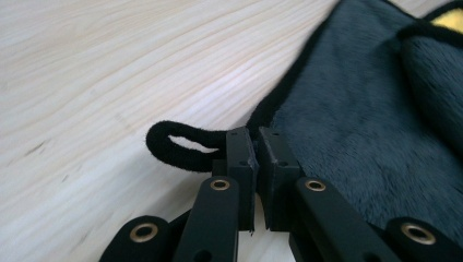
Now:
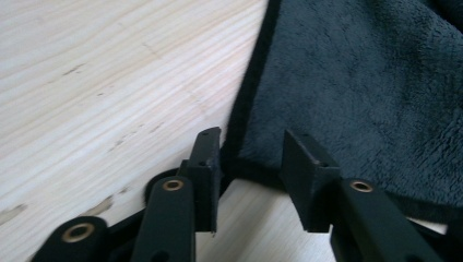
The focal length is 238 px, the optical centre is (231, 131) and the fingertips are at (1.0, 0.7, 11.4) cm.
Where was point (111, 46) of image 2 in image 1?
[82, 118]
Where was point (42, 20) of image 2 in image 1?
[5, 87]
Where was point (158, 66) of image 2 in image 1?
[131, 143]
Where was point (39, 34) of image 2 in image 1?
[1, 104]
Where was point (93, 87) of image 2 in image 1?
[57, 170]
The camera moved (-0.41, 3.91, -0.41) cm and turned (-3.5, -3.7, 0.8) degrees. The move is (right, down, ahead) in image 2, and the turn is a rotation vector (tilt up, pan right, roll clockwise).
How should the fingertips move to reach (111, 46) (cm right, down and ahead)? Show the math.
Match in image 1: (82, 118)
Lens distortion: small
Corrected for the turn = (82, 118) rotated by (3.5, 3.7, -0.8) degrees = (102, 106)
Shift in y = 106 - 46 = 60 px
Pixels from centre = 106 - 131 = -25 px
Depth = (focal length * move down - pixels from centre * move ahead) / shift = (238 * 3.91 - (-25) * (-0.41)) / 60 = (930.58 - 10.25) / 60 = 920.33 / 60 = 15.3 cm
Right of the camera = (x - centre x) * depth / focal length = (111 - 231) * 15.3 / 238 = -7.7 cm
Down from the camera = (y - centre y) * depth / focal length = (46 - 131) * 15.3 / 238 = -5.5 cm
Offset = (right, down, depth) - fingertips = (-7.7, -5.5, 15.3) - (1.0, 0.7, 11.4) = (-8.7, -6.2, 3.9) cm
Would the fingertips close on that exact spot? no
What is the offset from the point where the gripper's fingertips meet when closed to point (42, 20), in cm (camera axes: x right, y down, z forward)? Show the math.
Match in image 1: (5, 87)
Lens distortion: small
Corrected for the turn = (5, 87) rotated by (3.5, 3.7, -0.8) degrees = (29, 78)
Shift in y = 78 - 20 = 58 px
Pixels from centre = 78 - 131 = -53 px
Depth = (focal length * move down - pixels from centre * move ahead) / shift = (238 * 3.91 - (-53) * (-0.41)) / 58 = (930.58 - 21.73) / 58 = 908.85 / 58 = 15.7 cm
Right of the camera ~ -12.7 cm
Down from the camera ~ -7.4 cm
Offset = (right, down, depth) - fingertips = (-12.7, -7.4, 15.7) - (1.0, 0.7, 11.4) = (-13.7, -8.1, 4.3) cm
Would the fingertips close on that exact spot? no
